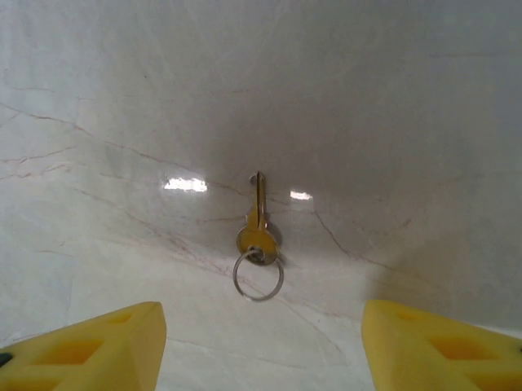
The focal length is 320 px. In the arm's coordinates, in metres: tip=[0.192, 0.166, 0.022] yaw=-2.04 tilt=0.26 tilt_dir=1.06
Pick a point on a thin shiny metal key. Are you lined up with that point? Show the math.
Thin shiny metal key: at (254, 236)
Where the gripper would land: (273, 283)
Offset right in the image ≈ -0.006 m
Offset up in the image ≈ 0.018 m
Image right, in the arm's axes = (cos(yaw), sin(yaw)) = (cos(-2.04), sin(-2.04)) = (-0.452, -0.892)
Image up, in the arm's axes = (-sin(yaw), cos(yaw)) = (0.892, -0.452)
Move = offset right * image right + offset up * image up = -0.006 * (-0.452, -0.892) + 0.018 * (0.892, -0.452) = (0.019, -0.003) m
Target = tip + move = (0.192, 0.166) + (0.019, -0.003) = (0.211, 0.163) m
Distance to move = sqrt(0.019^2 + (-0.003)^2) = 0.019 m
Lined up (within 0.02 m)? 0.019 < 0.02, so yes
